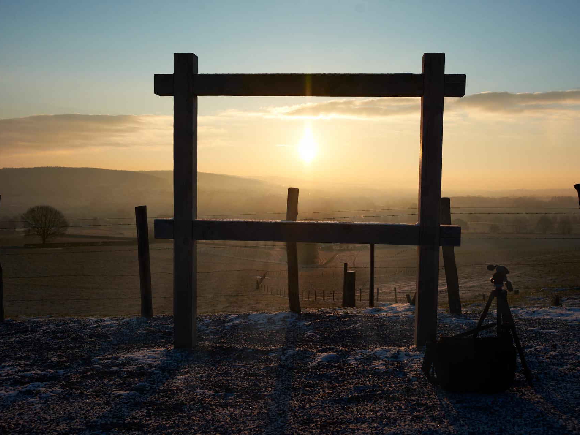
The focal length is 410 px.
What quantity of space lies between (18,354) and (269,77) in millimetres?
4573

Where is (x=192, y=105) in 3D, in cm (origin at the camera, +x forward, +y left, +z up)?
(458, 109, 125)

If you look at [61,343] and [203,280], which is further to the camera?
[203,280]

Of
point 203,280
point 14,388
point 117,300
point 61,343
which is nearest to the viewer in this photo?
point 14,388

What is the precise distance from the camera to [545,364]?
4.03 meters

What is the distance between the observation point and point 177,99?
4592 millimetres

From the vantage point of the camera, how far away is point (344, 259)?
50.2 metres

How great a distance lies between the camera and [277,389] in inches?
143

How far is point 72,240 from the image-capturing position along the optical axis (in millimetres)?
53265

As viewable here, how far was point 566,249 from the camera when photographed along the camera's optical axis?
43.1 m

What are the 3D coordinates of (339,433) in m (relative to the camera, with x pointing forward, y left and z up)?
(2.87, -0.35, -1.53)

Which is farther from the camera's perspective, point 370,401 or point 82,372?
point 82,372

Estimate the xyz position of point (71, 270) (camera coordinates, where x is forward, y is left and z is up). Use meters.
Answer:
(31.78, 16.80, -4.04)

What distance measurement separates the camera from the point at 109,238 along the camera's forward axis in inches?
2186

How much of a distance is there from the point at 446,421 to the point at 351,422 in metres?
0.70

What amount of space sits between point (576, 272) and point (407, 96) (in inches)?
802

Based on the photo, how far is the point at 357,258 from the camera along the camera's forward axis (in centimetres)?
5026

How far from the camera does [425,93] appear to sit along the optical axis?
14.1 feet

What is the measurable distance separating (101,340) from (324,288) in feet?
76.1

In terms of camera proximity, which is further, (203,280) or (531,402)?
(203,280)

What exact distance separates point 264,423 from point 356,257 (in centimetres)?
4926

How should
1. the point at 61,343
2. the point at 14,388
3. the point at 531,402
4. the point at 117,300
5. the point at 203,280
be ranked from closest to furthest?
the point at 531,402 < the point at 14,388 < the point at 61,343 < the point at 117,300 < the point at 203,280

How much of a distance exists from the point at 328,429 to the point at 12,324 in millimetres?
6647
